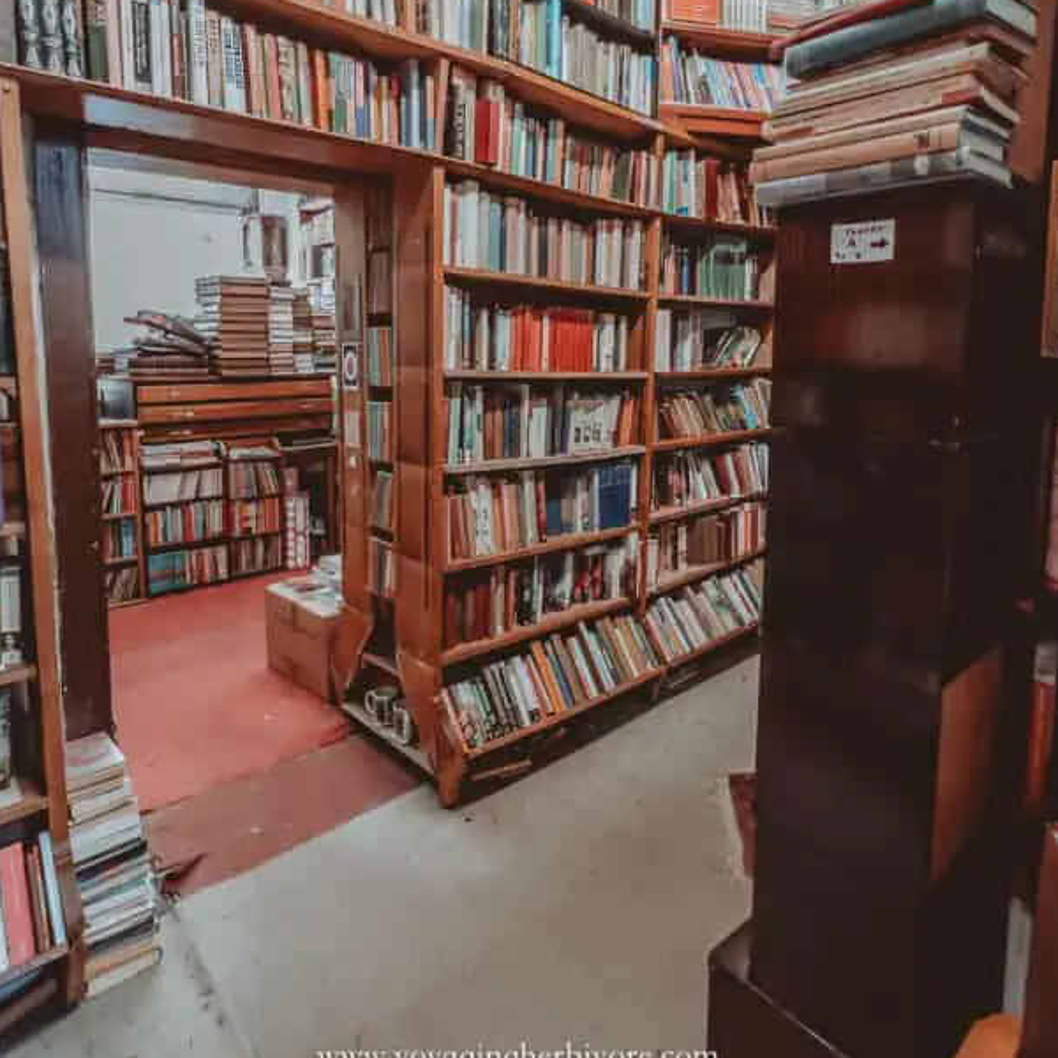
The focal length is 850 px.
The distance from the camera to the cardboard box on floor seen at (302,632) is 2.55 m.
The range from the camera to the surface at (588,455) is 2.28 m.
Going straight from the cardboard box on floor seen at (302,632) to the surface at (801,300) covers 2.00 m.
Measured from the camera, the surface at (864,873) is 0.93 m away.
